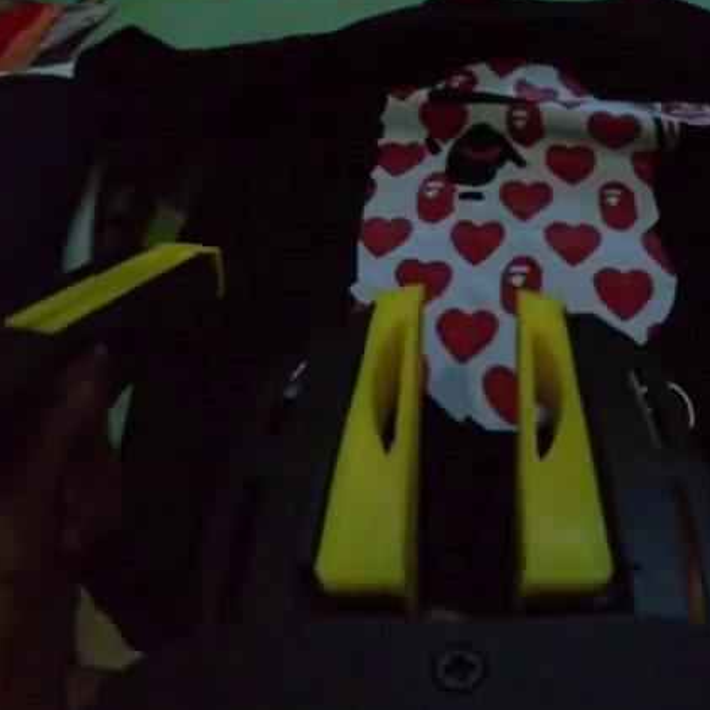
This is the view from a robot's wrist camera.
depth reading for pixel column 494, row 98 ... 39.5 cm
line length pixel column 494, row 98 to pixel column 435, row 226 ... 14.3 cm
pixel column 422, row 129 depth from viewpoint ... 43.1 cm
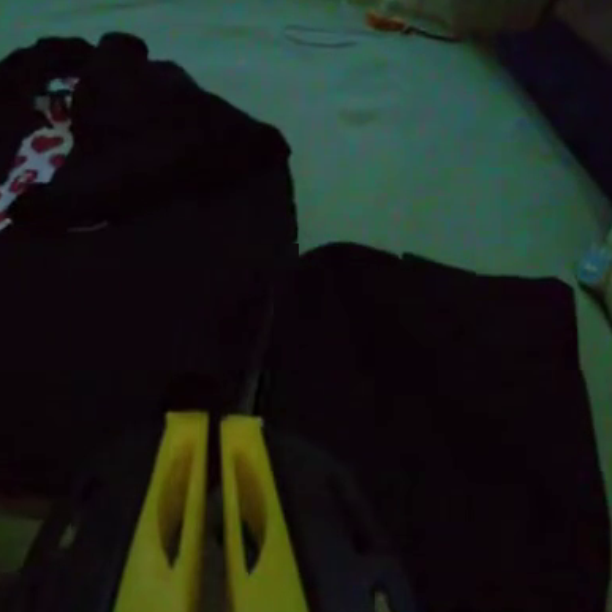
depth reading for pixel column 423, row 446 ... 42.3 cm
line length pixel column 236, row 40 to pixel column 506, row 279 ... 76.9 cm
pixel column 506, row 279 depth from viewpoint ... 57.3 cm
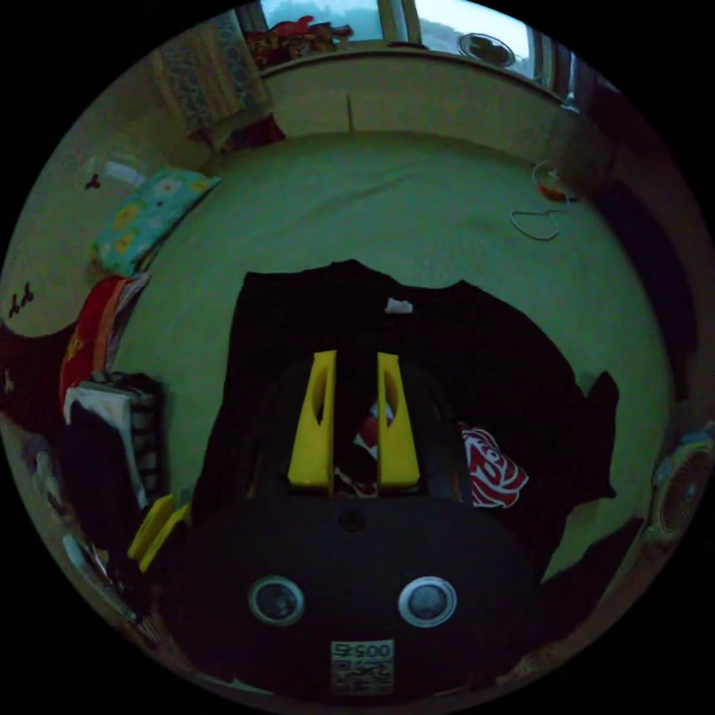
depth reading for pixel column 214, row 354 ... 34.2 cm
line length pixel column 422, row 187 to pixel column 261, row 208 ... 48.1 cm
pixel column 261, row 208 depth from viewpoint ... 49.2 cm
